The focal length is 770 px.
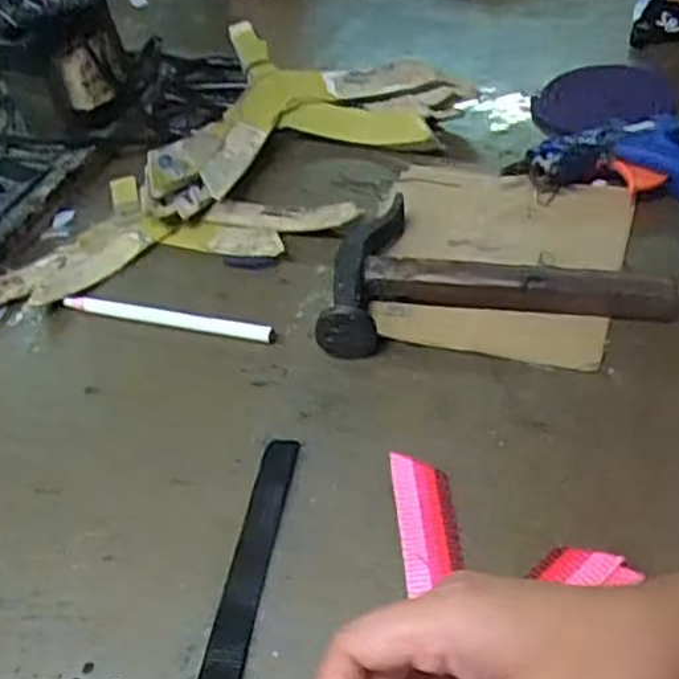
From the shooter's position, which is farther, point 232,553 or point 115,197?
point 115,197

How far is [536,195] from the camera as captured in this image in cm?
50.1

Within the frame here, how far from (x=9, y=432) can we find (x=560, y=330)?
30.7 centimetres

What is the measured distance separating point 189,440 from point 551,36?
51.6cm

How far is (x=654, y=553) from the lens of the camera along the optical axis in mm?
319

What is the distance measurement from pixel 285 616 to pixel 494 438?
0.132 m

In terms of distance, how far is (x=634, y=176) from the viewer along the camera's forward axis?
476 mm

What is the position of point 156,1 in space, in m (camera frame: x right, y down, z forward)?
(-0.186, -0.344, 0.848)

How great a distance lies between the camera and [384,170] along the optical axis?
1.815 ft

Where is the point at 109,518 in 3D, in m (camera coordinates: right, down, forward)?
(-0.112, 0.088, 0.377)

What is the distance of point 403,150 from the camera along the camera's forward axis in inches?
21.98

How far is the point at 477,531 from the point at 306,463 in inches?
3.65

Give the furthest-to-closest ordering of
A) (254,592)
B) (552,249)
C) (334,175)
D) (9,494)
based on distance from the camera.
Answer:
(334,175) > (552,249) > (9,494) > (254,592)

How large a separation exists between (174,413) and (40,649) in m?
0.136

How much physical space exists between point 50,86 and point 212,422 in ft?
1.026

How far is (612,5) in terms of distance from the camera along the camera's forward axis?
68.6cm

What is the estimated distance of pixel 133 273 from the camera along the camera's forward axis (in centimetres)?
51.6

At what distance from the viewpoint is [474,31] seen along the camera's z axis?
71.8cm

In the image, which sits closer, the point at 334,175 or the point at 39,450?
the point at 39,450

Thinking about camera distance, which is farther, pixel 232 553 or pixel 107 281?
pixel 107 281

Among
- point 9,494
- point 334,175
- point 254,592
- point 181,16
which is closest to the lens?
point 254,592

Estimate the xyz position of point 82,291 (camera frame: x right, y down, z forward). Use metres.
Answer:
(-0.160, -0.028, 0.501)

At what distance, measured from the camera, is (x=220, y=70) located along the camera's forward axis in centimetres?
66.6
